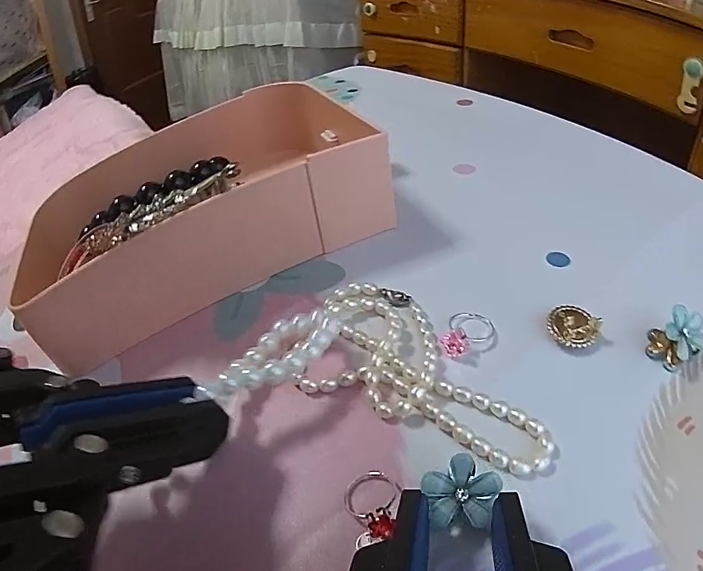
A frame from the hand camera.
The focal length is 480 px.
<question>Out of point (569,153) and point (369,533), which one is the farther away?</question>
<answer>point (569,153)</answer>
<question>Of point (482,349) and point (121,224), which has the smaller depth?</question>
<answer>point (482,349)</answer>
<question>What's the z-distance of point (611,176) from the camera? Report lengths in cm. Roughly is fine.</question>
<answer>about 25cm</answer>
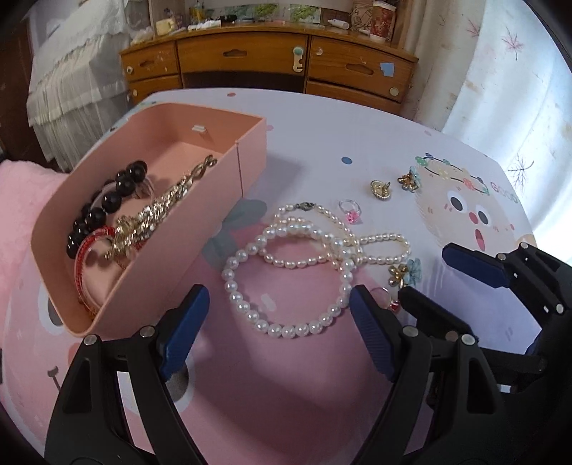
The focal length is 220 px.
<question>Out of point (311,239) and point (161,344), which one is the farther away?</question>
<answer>point (311,239)</answer>
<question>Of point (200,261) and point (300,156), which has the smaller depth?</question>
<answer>point (200,261)</answer>
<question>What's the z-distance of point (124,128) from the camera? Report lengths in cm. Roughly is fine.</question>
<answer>about 15cm</answer>
